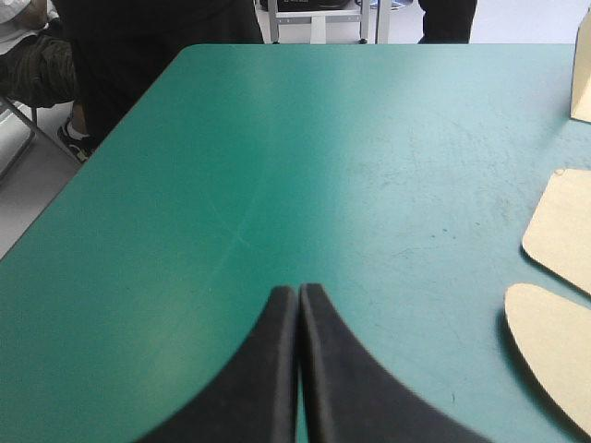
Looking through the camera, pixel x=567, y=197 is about 16.0 inches away.
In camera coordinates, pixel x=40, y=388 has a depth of 11.0 inches.
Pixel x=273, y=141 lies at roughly 19.9 inches from the camera.
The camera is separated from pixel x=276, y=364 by 3.1 inches.
